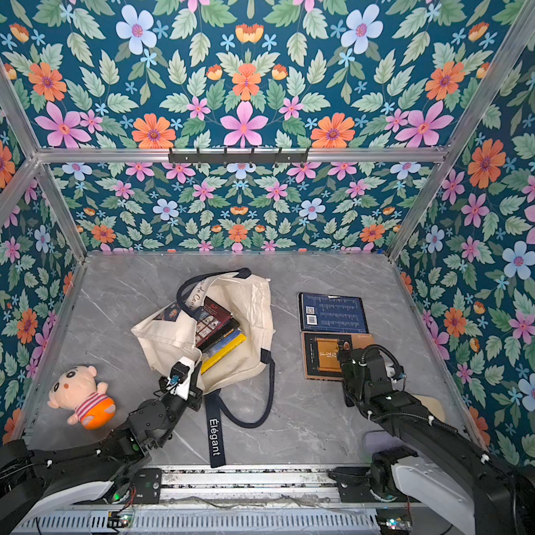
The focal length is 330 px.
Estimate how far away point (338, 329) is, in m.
0.997
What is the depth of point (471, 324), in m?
0.903
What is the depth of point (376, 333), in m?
1.013
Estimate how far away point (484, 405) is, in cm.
85.9
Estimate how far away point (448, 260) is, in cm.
98.7
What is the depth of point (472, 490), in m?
0.462
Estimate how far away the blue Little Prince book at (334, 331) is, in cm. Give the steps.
Opposite edges: (300, 330), (368, 332)
True span ~ 20.6 cm
Span in the image = sqrt((368 - 300)**2 + (332 - 330)**2) = 68 px
Depth = focal length * true span / span in the image = 330 * 20.6 / 68 = 100.0 cm
